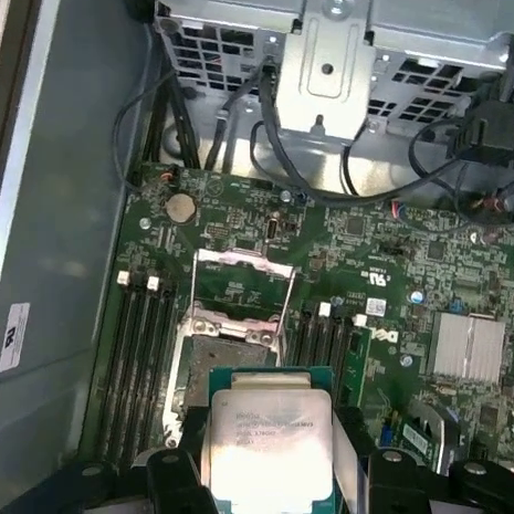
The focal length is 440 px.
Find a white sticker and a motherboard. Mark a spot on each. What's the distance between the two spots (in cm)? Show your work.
White sticker: pixel (18, 320), depth ≈ 19.8 cm
Motherboard: pixel (420, 317), depth ≈ 30.2 cm
Difference in the image plane ≈ 22.4 cm
Depth difference = 30.2 - 19.8 = 10.4 cm
Distance = √(difference in the image plane² + depth difference²) = √(22.4² + 10.4²) = 24.7 cm
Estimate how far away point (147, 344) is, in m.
0.302
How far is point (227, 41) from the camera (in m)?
0.255
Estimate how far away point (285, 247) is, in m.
0.307
